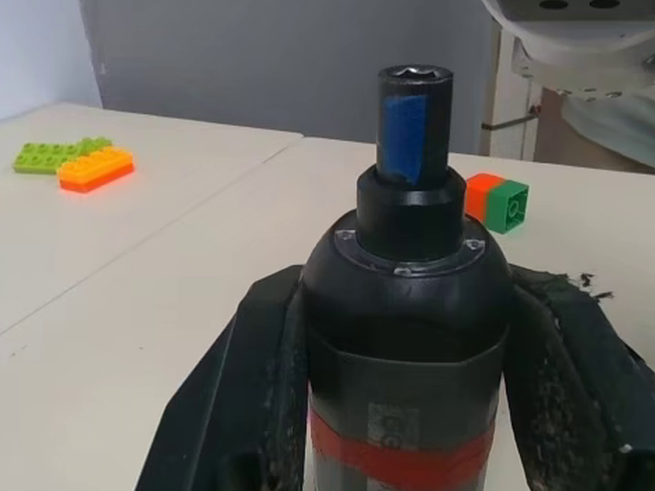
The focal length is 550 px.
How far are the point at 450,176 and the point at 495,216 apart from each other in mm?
360

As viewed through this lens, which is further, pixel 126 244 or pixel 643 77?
pixel 126 244

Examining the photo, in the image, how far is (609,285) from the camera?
1.151 feet

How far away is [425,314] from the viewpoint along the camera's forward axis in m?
0.075

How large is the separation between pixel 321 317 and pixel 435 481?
0.034m

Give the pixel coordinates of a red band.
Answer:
(400, 452)

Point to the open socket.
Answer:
(411, 76)

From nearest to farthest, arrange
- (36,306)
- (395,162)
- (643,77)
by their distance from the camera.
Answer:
(395,162) → (643,77) → (36,306)

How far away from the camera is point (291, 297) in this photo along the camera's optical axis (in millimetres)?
84

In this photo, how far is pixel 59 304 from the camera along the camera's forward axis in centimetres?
36.8

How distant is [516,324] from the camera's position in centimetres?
8.4

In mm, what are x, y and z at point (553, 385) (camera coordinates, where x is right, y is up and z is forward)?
(29, -18, 70)

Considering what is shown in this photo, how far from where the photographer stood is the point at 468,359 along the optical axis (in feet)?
0.254

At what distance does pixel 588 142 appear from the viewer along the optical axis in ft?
2.716

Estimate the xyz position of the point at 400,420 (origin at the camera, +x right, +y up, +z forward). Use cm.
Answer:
(1.1, -2.6, 8.3)

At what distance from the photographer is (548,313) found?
75 mm

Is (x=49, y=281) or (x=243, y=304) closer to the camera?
(x=243, y=304)

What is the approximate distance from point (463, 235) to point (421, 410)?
27 mm

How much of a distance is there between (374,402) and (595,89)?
0.539ft
